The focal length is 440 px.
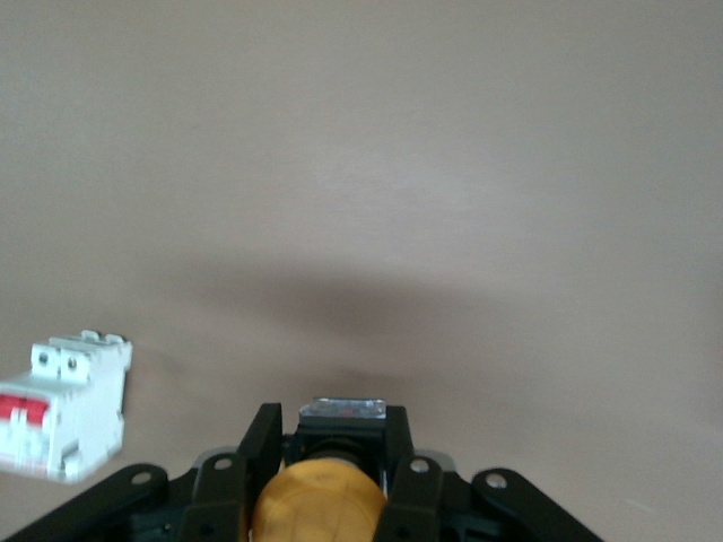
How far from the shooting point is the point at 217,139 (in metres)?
0.28

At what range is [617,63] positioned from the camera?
0.862ft

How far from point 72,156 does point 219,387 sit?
180mm

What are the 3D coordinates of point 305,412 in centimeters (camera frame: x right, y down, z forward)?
(-2.4, 5.6, 17.6)

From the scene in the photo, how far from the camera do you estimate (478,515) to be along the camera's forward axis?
10.4cm

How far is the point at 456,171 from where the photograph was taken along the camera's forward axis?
27.3 cm

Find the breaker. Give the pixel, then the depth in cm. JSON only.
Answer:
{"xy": [62, 412], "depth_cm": 23.6}

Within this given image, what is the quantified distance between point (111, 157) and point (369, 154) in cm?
16.9

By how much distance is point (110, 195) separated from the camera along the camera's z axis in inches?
11.22

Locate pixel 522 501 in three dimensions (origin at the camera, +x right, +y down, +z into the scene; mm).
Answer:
(37, 53, 101)

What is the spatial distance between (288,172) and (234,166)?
0.04 meters

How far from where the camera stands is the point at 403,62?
269mm

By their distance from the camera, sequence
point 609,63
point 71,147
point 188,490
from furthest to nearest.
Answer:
point 71,147
point 609,63
point 188,490

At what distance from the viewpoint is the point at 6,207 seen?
0.29m

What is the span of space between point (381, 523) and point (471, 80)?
0.25m

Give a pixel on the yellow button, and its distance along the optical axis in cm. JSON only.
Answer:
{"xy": [318, 501], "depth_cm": 11.5}

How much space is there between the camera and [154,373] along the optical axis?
0.29 m

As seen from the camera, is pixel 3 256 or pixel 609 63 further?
pixel 3 256

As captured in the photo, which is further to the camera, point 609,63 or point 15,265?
point 15,265
